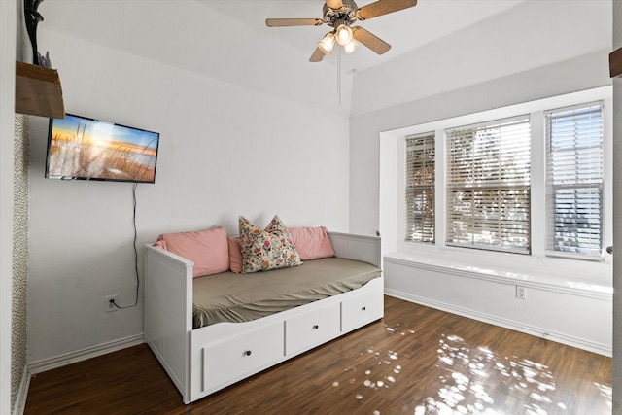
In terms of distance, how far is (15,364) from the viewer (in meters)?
1.59

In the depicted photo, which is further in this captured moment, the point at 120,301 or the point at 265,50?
the point at 265,50

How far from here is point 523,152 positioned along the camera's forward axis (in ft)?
10.3

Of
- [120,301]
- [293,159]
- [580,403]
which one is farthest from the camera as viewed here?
[293,159]

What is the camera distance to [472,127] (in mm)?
3518

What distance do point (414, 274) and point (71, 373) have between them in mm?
3197

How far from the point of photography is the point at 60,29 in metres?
2.10

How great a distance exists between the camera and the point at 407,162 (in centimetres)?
415

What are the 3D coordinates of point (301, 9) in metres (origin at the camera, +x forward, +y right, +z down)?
(2.40, -0.07, -1.58)

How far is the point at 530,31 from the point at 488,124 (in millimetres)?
1073

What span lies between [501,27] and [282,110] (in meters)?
2.16

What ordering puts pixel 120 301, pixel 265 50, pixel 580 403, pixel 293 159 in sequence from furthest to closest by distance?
pixel 293 159
pixel 265 50
pixel 120 301
pixel 580 403

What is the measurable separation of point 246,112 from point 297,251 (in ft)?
5.06

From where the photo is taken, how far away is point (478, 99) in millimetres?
3025

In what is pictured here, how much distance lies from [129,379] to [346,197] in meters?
3.08

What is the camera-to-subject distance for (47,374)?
79.5 inches

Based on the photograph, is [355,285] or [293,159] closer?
[355,285]

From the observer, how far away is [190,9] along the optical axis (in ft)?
7.56

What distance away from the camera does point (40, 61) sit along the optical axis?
127 centimetres

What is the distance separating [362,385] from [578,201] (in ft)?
8.59

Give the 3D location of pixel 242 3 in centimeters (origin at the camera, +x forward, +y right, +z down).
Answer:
(230, -52, -156)

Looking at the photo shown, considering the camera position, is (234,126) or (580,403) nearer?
(580,403)

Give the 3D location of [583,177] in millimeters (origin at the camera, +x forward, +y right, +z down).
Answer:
(2777, 2506, -277)
